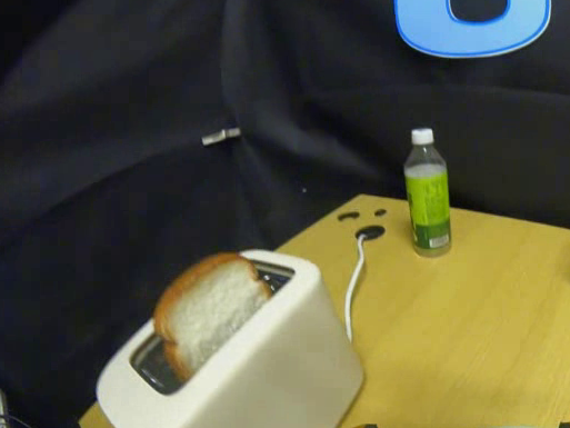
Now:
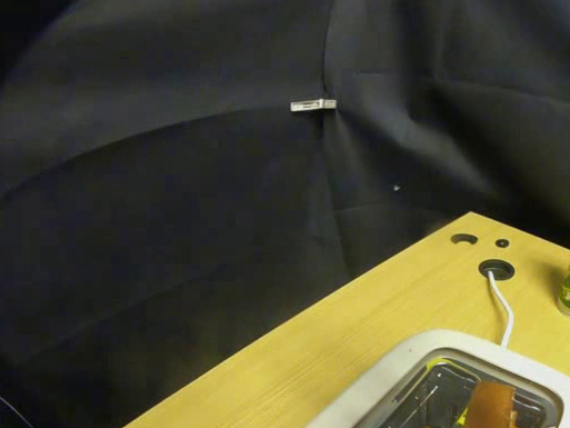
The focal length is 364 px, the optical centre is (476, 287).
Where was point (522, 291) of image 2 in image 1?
[385, 245]
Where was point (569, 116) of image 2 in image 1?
[409, 95]
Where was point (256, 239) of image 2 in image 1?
[196, 250]
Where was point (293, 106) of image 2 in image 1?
[204, 140]
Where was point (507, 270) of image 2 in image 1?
[378, 232]
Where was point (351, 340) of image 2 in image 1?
hidden
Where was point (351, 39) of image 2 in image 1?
[239, 76]
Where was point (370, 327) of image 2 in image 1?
hidden
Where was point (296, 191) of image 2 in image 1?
[220, 207]
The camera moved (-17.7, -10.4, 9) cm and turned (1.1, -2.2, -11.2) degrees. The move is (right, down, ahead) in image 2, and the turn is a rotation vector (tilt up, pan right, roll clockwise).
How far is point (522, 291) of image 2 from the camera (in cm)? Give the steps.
Match in image 1: (385, 245)
Lens distortion: too large to triangulate
Estimated depth ~ 53.6 cm
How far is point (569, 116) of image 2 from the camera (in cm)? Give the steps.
Match in image 1: (409, 95)
Lens distortion: too large to triangulate
Estimated depth ~ 52.8 cm
